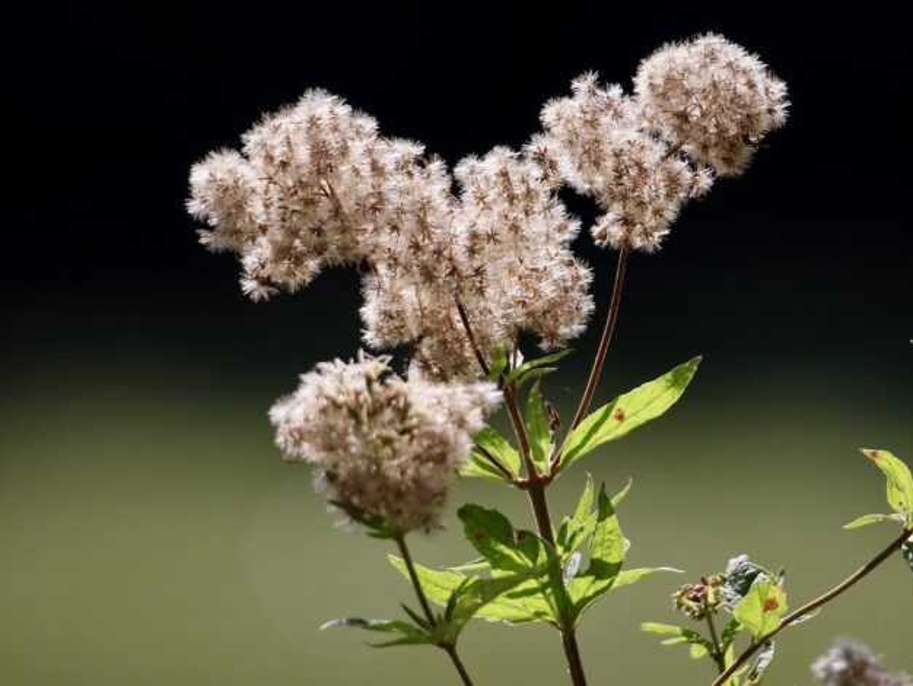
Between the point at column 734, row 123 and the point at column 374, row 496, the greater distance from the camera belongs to the point at column 734, row 123.
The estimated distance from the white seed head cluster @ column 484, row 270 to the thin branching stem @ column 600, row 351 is 0.05 meters.
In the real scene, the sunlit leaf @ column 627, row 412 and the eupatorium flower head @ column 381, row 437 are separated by 0.10 meters, point to point.
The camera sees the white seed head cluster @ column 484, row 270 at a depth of 0.41 meters.
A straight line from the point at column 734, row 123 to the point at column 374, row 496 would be 0.14 meters long.
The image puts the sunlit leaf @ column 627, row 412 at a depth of 0.45 meters.
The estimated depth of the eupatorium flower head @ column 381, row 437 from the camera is 0.37 meters.
